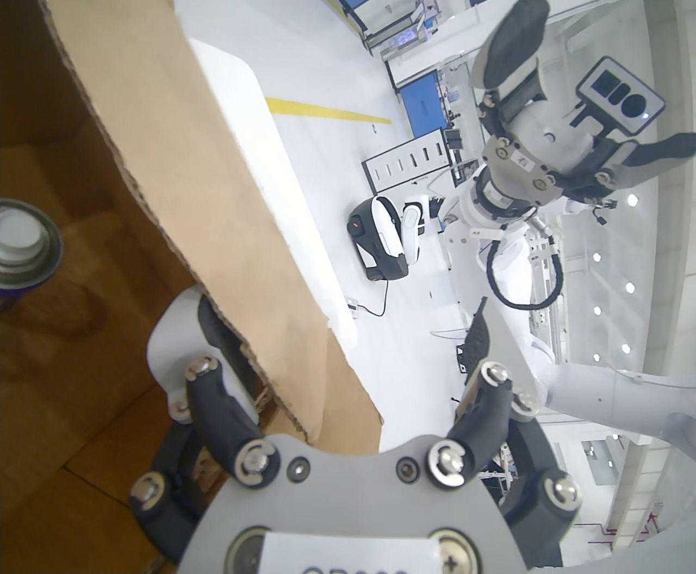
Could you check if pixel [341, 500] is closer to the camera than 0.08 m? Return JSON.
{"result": true}
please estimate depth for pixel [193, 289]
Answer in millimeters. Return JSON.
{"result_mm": 101}
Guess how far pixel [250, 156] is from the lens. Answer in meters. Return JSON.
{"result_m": 0.419}
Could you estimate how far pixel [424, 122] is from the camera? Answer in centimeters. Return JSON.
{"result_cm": 506.7}
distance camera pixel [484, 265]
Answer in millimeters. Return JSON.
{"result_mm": 308}
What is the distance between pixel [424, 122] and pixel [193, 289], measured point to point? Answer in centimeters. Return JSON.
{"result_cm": 613.8}
